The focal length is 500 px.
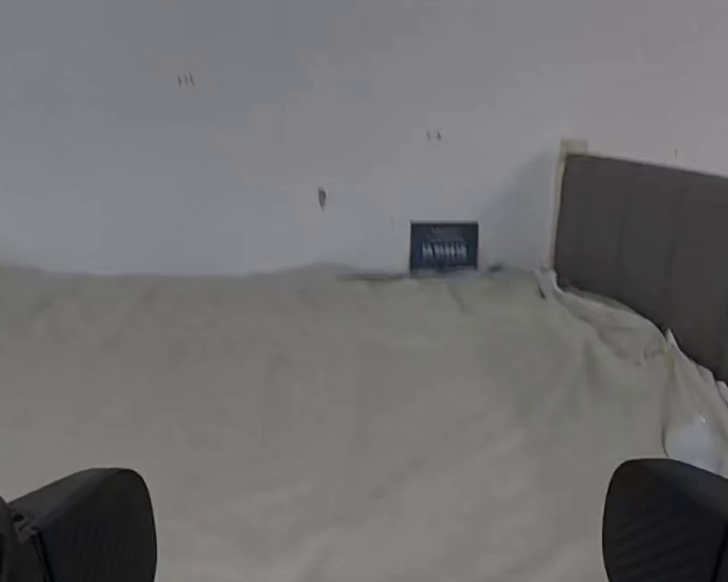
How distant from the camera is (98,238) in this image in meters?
1.184

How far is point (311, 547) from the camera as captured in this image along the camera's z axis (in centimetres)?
41.0

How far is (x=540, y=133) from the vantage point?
1.203 meters

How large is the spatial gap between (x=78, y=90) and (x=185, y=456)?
1.011 metres

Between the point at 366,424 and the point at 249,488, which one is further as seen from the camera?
the point at 366,424

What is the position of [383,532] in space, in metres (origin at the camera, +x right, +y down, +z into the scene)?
(0.015, 0.219, 0.427)

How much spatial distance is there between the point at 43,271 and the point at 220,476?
1030mm

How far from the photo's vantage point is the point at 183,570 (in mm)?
375

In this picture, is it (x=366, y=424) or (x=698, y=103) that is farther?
(x=698, y=103)

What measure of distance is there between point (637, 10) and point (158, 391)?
1447 mm

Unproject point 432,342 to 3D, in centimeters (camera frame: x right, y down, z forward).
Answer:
(10.9, 8.4, 79.8)

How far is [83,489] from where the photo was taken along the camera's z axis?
0.080m

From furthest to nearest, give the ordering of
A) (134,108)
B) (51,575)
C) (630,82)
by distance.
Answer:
(630,82) > (134,108) > (51,575)

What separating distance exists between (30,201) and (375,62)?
96.8 centimetres

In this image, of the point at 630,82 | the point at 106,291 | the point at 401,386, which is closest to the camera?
the point at 401,386

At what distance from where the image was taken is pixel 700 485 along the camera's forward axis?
0.073 meters

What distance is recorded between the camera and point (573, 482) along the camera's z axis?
1.561 ft

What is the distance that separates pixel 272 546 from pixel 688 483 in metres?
0.409

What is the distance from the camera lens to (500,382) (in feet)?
2.188

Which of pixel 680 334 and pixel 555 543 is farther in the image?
pixel 680 334

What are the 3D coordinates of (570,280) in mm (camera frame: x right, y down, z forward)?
(467, -16, 1083)

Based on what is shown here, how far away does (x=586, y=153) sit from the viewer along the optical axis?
1.063 metres

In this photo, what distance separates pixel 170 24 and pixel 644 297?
46.65 inches
